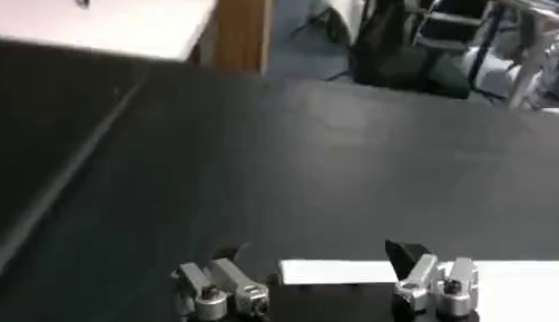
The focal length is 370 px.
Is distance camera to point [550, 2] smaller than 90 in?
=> yes
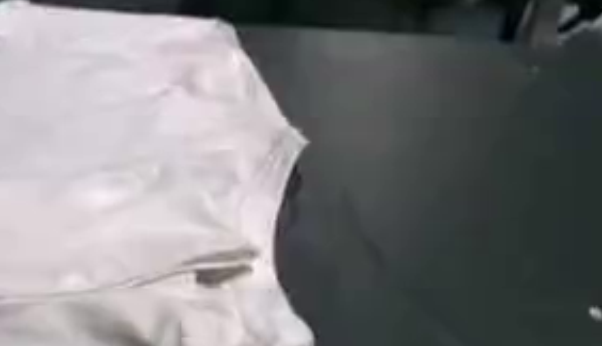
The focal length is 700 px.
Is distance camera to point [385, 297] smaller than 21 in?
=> yes
